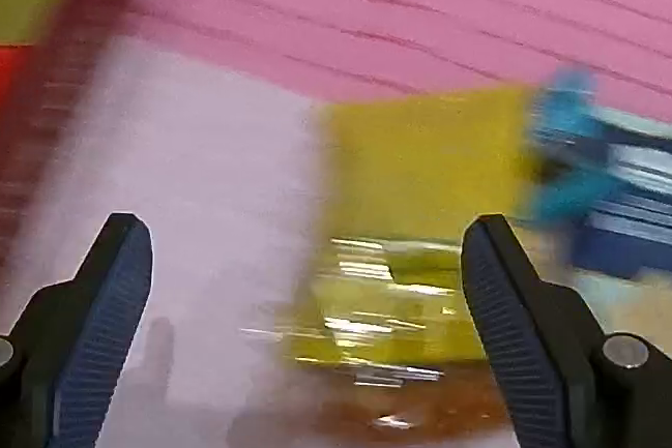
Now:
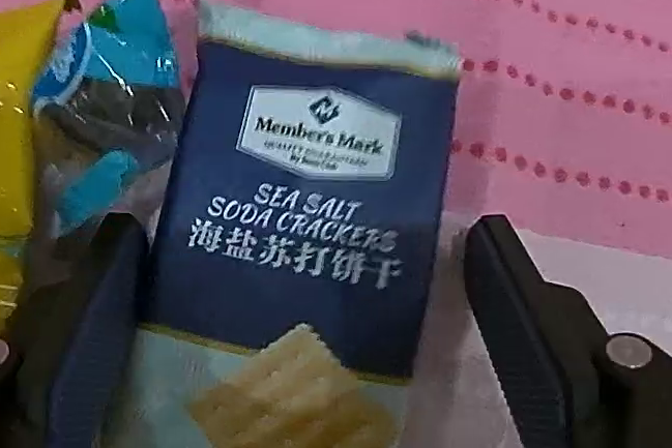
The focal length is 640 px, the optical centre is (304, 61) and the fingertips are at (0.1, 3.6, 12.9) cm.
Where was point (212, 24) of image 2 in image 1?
[595, 111]
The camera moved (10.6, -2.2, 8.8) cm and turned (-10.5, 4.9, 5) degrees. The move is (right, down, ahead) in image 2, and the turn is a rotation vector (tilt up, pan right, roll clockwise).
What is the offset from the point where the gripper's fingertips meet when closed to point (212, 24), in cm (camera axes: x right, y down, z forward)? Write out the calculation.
In image 1: (595, 111)
Lens distortion: too large to triangulate
Estimated depth ≈ 13.4 cm
Right of the camera = (x − centre x) × depth / focal length = (212 − 304) × 13.4 / 640 = -1.9 cm
Down from the camera = (y − centre y) × depth / focal length = (24 − 61) × 13.4 / 640 = -0.8 cm
From the fingertips = (right, down, depth) − fingertips = (-1.9, -0.8, 13.4) − (0.1, 3.6, 12.9) = (-2.0, -4.4, 0.5) cm
If I closed now, would that point be between the fingertips? no
